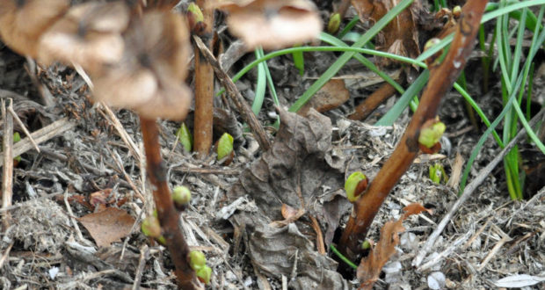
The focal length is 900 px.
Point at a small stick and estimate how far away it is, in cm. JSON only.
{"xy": [236, 97], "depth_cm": 42.6}
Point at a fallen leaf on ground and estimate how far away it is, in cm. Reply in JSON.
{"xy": [108, 225], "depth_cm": 38.8}
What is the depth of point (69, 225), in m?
0.387
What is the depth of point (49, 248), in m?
0.378
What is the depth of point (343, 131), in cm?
46.4
